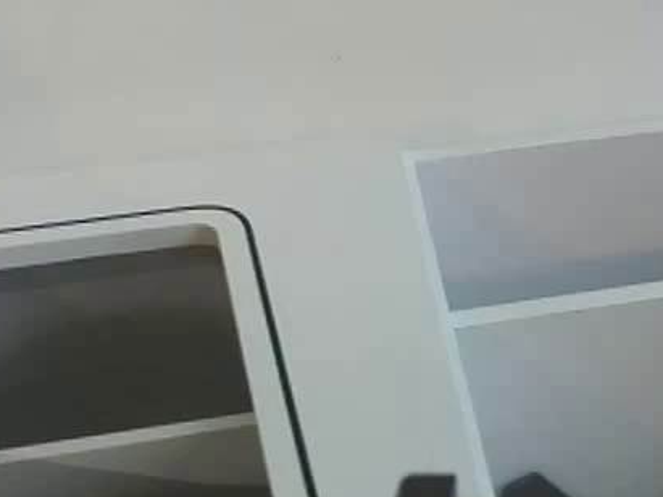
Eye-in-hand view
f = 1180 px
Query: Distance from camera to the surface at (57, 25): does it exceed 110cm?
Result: Nope.
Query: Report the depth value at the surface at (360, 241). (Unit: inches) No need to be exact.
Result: 17in.
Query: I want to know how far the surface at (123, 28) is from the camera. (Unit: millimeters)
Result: 522mm.
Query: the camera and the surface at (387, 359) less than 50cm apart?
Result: Yep.
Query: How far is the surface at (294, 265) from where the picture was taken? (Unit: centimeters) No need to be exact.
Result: 42cm.
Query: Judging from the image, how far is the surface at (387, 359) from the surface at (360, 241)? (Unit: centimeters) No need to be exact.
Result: 7cm.
